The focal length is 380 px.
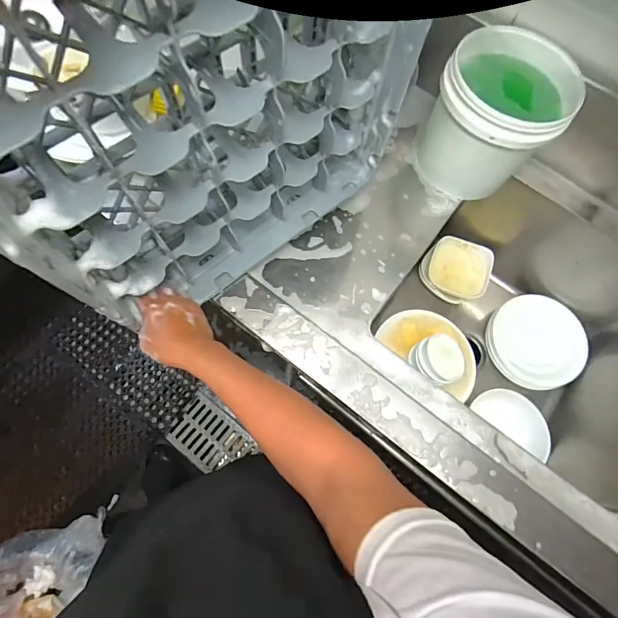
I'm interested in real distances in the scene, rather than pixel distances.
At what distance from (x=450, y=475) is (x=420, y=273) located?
58.3 cm

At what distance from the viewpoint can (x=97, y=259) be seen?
425 millimetres

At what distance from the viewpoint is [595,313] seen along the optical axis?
0.942 m

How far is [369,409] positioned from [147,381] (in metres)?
1.176

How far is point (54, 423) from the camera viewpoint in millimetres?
1419

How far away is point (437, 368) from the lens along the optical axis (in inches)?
34.53

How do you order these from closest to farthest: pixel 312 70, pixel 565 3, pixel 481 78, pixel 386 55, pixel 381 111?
pixel 312 70 < pixel 386 55 < pixel 381 111 < pixel 481 78 < pixel 565 3

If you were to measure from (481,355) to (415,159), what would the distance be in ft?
1.795

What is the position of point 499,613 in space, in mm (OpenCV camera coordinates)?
(98, 157, 196)

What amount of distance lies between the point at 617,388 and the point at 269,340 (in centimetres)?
75.8

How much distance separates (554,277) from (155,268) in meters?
0.990

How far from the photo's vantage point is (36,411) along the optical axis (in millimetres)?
1426

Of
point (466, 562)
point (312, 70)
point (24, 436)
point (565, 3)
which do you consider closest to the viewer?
point (466, 562)

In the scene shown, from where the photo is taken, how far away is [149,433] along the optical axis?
1419 millimetres

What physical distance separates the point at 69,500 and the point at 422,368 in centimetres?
131.3

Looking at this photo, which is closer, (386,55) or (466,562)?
(466,562)

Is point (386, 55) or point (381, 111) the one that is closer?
point (386, 55)

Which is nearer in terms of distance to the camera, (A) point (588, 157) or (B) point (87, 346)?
(A) point (588, 157)

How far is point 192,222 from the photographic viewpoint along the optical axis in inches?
21.72

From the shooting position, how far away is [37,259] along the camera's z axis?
0.322 m

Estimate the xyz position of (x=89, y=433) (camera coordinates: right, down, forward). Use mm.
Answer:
(-817, 463, 1412)

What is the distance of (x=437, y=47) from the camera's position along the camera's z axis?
2.408 feet

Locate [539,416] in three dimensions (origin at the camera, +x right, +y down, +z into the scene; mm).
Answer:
(524, 244, 862)
